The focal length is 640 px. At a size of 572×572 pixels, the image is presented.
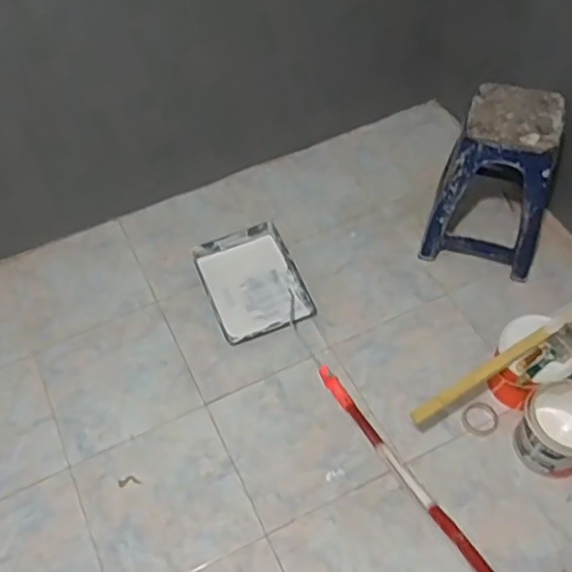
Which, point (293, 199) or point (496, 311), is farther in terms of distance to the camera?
point (293, 199)

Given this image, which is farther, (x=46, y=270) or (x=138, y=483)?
(x=46, y=270)

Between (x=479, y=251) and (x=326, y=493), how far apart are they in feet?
2.765

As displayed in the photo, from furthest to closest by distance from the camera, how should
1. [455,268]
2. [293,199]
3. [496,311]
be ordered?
[293,199], [455,268], [496,311]

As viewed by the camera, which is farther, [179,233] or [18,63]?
[179,233]

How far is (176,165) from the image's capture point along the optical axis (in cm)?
192.4

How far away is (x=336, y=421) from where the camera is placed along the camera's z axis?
1655 mm

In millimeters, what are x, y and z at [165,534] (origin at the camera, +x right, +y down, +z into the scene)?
(-288, 596, 1489)

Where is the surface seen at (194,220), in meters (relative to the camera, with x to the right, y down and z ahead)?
(-0.297, -0.211, 2.054)

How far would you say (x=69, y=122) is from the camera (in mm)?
1667

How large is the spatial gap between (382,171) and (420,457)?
106.5 centimetres

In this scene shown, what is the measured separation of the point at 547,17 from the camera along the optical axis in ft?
5.811

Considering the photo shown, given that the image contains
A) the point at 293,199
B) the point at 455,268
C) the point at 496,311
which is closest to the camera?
the point at 496,311

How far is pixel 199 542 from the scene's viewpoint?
148.0cm

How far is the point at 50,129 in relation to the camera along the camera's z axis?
1686mm

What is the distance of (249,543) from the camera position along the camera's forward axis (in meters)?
1.481

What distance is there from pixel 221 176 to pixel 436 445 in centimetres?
106.9

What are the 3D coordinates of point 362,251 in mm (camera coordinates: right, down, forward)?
(240, -108, 2027)

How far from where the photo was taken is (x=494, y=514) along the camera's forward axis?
1.516m

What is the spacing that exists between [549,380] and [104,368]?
1.163 m

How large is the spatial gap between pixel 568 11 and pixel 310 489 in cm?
140.1

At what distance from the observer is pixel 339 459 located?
1.599 m

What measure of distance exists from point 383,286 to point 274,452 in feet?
1.890
